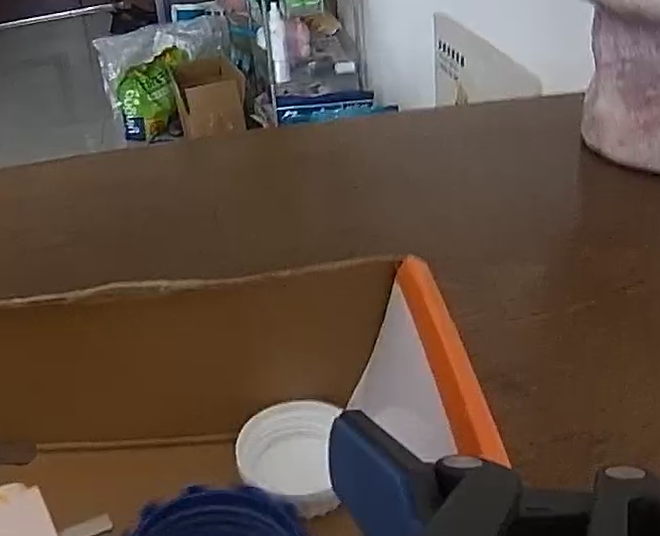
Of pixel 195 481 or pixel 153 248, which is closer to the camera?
pixel 195 481

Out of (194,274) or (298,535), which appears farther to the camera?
(194,274)

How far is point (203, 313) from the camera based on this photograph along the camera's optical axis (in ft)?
0.734

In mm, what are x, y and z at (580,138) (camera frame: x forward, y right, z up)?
(466, 166, 82)

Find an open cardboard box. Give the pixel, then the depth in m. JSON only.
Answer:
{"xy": [0, 314], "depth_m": 0.217}

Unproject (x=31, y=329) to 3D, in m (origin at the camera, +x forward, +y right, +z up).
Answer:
(0.220, -0.092, -0.020)

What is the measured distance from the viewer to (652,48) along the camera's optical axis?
1.271ft

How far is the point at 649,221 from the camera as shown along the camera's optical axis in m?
0.376

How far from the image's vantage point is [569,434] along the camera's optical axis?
0.838 ft

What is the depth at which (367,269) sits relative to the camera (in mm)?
223

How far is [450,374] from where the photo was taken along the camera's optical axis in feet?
0.595

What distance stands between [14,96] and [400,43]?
6.978 feet

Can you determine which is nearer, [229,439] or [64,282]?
[229,439]

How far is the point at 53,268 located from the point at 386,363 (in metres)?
0.208

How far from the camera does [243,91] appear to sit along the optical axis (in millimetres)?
2131

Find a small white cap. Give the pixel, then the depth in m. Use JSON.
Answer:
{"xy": [289, 457], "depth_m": 0.228}

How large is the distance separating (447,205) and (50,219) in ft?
0.721

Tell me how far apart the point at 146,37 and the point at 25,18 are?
2.135 meters

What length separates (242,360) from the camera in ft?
0.770
